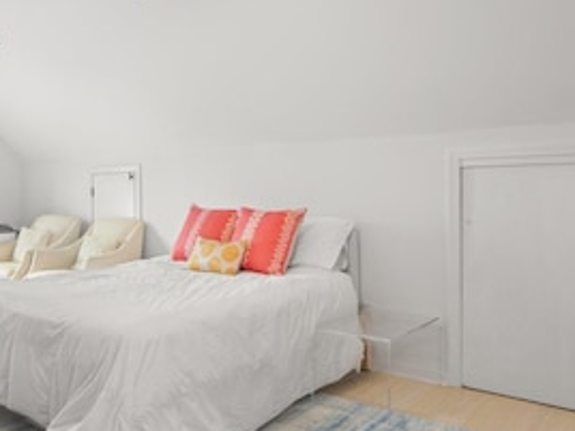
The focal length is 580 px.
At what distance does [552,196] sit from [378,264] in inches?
40.2

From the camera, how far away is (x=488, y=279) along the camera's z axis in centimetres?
371

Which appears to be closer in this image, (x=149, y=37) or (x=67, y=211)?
(x=149, y=37)

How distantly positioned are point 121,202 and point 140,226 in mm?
471

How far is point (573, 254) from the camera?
11.5 feet

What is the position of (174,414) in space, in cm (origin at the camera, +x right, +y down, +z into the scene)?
(-45, 77, 221)

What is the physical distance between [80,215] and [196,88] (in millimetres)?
2190

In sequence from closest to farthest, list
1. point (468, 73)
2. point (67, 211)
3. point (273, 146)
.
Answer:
point (468, 73), point (273, 146), point (67, 211)

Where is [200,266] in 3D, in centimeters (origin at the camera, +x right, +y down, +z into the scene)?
(-57, 32, 362)

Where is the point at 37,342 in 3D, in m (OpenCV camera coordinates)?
(-1.07, 0.54, 2.32)

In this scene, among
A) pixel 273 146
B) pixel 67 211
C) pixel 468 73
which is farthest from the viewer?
pixel 67 211

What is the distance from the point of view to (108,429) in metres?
1.98

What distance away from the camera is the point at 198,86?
4.06 m

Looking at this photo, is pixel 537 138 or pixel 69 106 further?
pixel 69 106

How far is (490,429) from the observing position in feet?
10.2

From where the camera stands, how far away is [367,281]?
4.05 m

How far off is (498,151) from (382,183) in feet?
2.24

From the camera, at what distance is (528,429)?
3167 mm

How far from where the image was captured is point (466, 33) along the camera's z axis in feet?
10.4

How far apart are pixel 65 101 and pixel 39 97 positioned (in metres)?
0.30

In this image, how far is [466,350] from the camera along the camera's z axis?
148 inches

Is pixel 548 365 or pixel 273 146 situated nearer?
pixel 548 365

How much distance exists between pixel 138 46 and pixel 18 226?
10.3 ft
